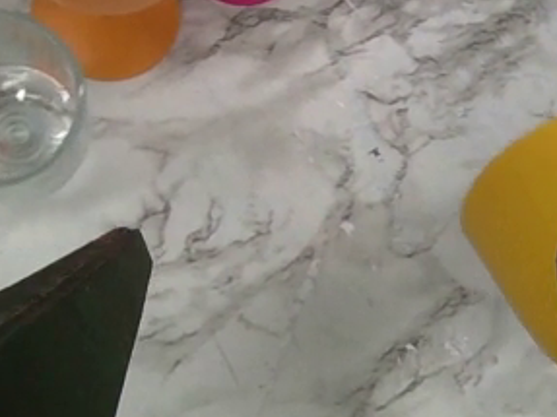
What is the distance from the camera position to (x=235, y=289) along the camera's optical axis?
1.382 ft

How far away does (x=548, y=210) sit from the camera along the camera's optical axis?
9.90 inches

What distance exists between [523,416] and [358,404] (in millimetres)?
104

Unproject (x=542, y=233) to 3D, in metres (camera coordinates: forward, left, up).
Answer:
(0.253, -0.090, -0.009)

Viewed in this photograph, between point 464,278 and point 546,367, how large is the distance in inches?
3.00

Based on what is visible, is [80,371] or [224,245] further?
[224,245]

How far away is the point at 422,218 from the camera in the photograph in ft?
1.460

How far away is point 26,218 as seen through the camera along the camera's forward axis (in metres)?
0.404

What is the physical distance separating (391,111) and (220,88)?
0.331 ft

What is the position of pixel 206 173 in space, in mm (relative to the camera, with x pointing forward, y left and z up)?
(423, 38, 19)

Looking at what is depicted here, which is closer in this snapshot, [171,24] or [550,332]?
[550,332]

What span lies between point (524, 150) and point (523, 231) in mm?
29

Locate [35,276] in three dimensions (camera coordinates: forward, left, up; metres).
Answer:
(0.123, 0.036, -0.010)

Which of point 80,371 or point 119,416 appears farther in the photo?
point 119,416

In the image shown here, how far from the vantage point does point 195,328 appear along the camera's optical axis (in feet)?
1.364

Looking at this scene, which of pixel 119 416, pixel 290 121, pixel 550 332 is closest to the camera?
pixel 550 332

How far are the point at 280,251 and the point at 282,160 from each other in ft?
0.167

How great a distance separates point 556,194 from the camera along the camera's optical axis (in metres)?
0.251

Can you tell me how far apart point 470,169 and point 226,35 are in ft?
0.542

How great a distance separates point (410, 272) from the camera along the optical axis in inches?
17.37

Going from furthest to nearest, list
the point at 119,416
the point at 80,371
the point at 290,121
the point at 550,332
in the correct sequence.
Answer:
the point at 290,121
the point at 119,416
the point at 550,332
the point at 80,371

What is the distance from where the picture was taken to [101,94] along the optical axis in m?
0.416

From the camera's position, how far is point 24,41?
1.032 ft
